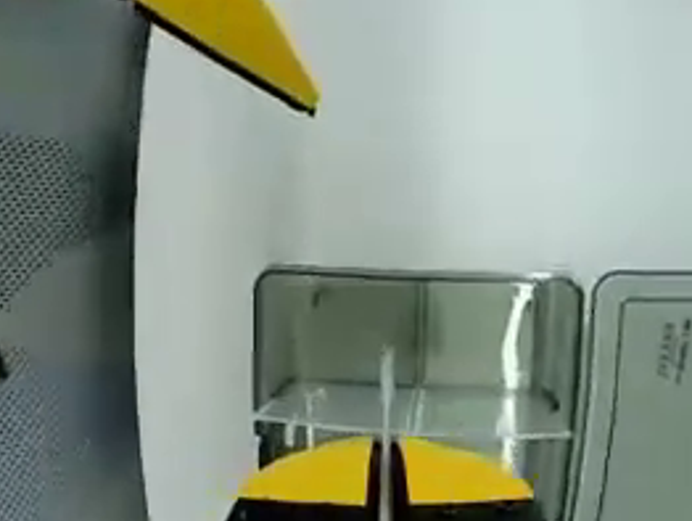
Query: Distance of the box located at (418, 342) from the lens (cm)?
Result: 23.3
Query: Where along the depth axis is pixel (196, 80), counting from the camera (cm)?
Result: 25.0
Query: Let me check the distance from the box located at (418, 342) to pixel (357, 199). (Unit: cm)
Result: 6.6
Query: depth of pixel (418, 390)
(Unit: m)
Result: 0.232
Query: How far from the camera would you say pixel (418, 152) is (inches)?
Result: 9.2
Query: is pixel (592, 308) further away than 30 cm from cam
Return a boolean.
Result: False
